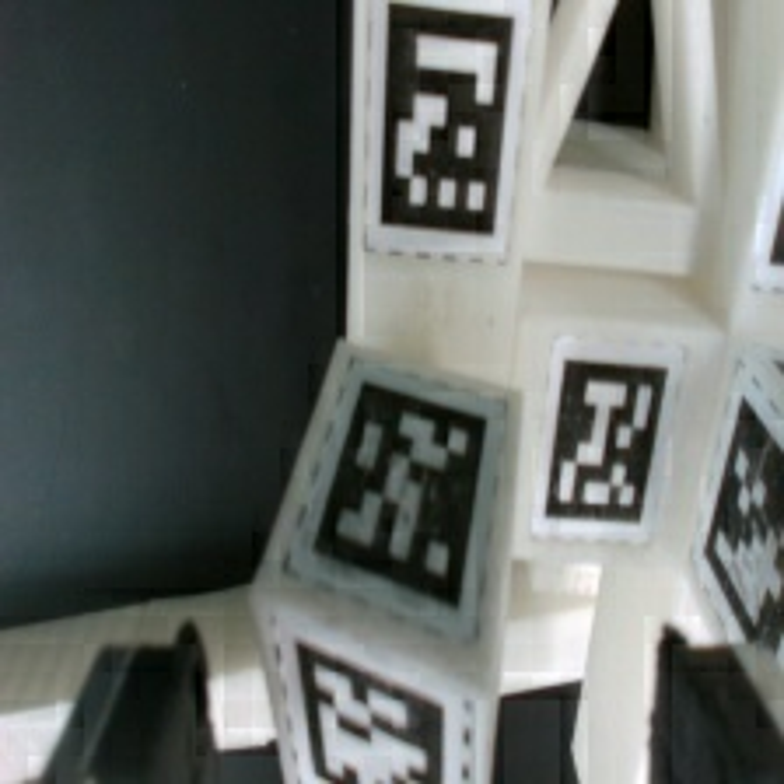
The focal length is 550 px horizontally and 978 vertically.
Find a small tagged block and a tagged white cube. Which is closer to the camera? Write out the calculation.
Small tagged block: at (607, 421), depth ≈ 10.7 cm
Tagged white cube: at (379, 593), depth ≈ 7.2 cm
Comparison: 7.2 < 10.7
Answer: tagged white cube
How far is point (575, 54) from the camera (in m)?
0.096
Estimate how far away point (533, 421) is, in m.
0.106
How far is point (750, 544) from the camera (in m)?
0.096
